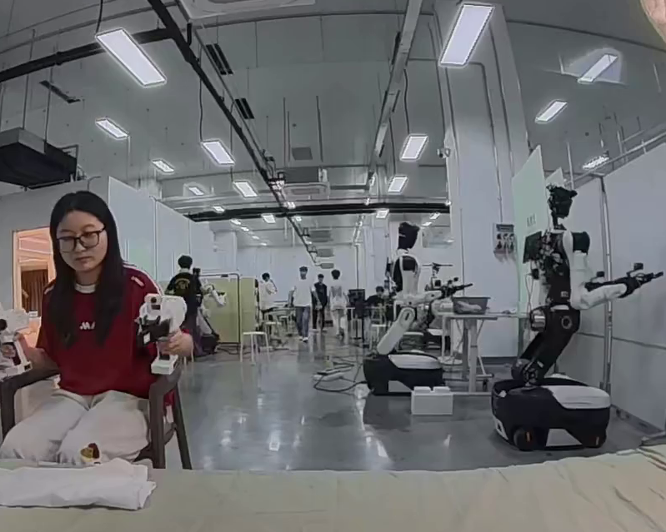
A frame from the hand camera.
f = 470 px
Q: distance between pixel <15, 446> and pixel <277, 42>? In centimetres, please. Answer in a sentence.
distance from pixel <15, 446> to pixel <277, 42> is roughly 675.4cm
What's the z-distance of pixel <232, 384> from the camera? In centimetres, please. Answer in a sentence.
The distance from the camera to pixel <232, 384> is 479.7cm.
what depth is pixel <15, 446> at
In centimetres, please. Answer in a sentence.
Measured from the camera, pixel <15, 446> is 95.3cm away.
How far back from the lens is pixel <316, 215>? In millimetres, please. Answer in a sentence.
The distance from the camera to pixel <316, 215> is 7689mm.
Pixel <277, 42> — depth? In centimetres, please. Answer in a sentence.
The z-distance from the camera to pixel <277, 42> is 655.1cm.
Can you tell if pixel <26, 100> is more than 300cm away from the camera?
Yep
